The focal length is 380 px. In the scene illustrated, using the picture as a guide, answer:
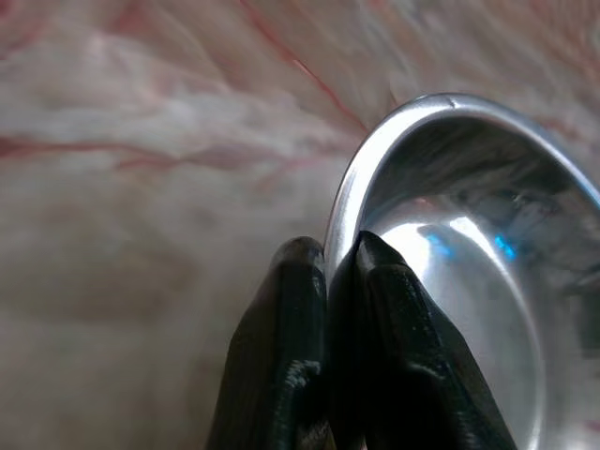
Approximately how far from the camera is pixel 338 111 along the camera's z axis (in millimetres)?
209

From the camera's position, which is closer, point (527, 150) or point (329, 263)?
point (329, 263)

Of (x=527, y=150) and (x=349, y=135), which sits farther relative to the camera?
(x=349, y=135)

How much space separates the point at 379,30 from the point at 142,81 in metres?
0.171

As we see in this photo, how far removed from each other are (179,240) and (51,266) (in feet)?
0.134

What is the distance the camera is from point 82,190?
137 millimetres

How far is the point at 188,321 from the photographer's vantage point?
0.127 metres

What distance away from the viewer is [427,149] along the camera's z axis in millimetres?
127

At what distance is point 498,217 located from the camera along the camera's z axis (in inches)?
6.31

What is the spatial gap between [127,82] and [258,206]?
3.20 inches

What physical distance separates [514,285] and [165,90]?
0.582 ft

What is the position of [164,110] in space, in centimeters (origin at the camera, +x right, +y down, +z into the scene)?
(-6.2, -5.0, 16.7)

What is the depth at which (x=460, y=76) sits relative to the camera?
27.4 centimetres

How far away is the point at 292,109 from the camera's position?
7.73 inches

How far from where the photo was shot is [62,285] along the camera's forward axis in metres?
0.120

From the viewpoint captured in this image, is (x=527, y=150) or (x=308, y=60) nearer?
(x=527, y=150)

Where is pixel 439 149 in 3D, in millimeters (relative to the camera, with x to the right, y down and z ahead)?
(46, -25, 130)

